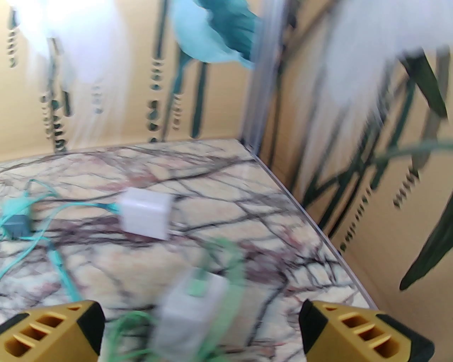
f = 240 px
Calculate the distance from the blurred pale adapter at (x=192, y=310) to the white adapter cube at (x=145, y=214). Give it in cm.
13.0 cm

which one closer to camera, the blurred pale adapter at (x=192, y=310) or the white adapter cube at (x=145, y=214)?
the blurred pale adapter

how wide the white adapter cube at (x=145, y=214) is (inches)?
2.3 in

